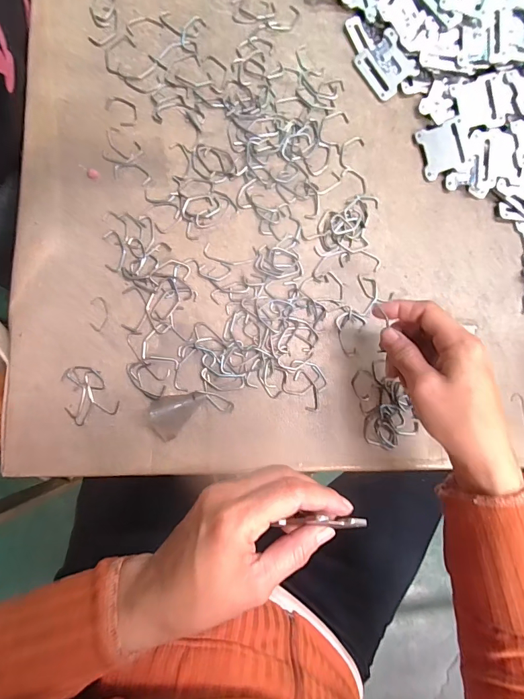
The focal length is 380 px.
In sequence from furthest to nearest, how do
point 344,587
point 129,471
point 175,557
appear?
point 344,587 → point 129,471 → point 175,557

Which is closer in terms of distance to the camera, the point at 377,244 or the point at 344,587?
the point at 377,244

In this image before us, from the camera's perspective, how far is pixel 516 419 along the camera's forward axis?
366 millimetres

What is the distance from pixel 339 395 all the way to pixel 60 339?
0.24 meters

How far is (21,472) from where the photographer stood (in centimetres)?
31.0

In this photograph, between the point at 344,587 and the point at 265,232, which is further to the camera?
the point at 344,587

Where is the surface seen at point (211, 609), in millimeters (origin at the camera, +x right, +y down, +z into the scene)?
(-27, 138, 205)

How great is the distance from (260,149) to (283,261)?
0.352ft

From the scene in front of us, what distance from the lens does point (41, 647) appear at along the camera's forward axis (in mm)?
209

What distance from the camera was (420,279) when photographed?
0.37 metres

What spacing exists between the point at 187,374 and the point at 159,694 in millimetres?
224

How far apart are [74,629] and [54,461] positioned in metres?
0.14

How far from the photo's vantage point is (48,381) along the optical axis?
31.8 cm

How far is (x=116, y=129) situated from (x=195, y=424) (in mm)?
273

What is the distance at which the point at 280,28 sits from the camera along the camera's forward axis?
0.38 m

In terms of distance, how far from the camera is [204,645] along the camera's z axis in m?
0.29

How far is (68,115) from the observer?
1.121ft

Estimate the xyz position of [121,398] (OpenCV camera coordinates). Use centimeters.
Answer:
(-11.8, 4.2, 32.5)

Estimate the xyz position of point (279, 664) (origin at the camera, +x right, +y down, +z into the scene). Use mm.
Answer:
(13, 245, 299)

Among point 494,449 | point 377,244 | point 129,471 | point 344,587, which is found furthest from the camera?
point 344,587

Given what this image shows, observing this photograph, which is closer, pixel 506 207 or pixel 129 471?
pixel 129 471

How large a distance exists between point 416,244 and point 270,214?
0.14m

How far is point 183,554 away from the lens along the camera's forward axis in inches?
8.25
